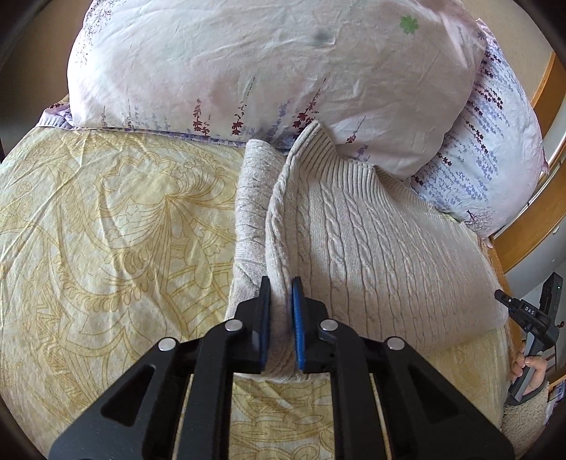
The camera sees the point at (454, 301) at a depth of 0.17 meters.
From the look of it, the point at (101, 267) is 0.10 meters from the camera.
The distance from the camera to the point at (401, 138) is 0.21 meters.
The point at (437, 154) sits 0.29 meters from the camera.
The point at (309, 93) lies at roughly 0.16 meters from the camera.
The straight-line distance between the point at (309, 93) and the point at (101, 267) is 0.21 meters.
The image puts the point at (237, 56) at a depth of 0.13 meters.
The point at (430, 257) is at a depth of 0.20 meters.
